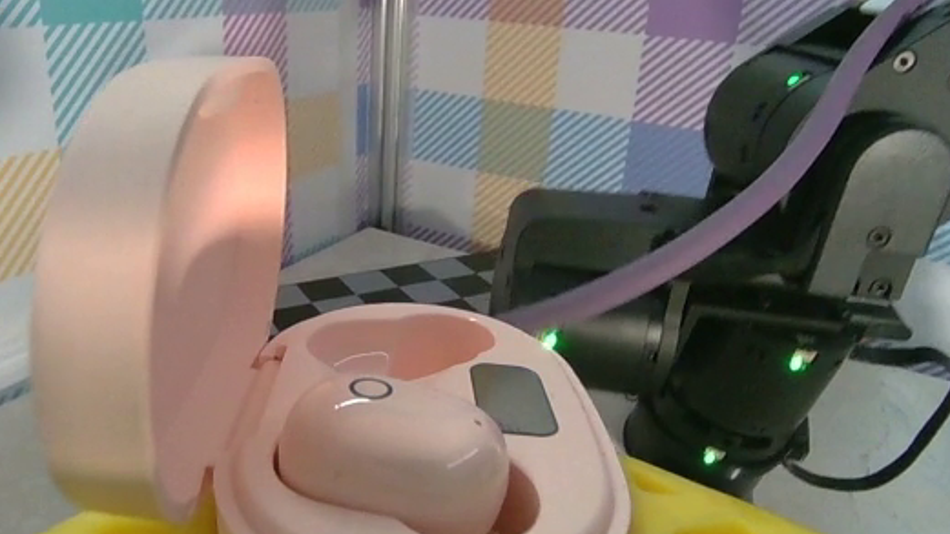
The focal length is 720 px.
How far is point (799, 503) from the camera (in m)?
0.447
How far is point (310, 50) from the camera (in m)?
0.763
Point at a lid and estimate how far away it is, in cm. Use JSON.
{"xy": [117, 418], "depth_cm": 5.3}
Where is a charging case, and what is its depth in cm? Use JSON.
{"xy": [194, 230], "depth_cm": 8.3}
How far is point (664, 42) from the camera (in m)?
0.720
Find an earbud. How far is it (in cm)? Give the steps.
Pixel: (403, 452)
Edges: (289, 415), (505, 487)
Span in the image = √((505 − 289)² + (487 − 415)²) = 228 px
Real span ≈ 2.0 cm
Distance from the camera = focal length × real span ÷ span in the image = 720 × 2.0 ÷ 228 = 6.3 cm
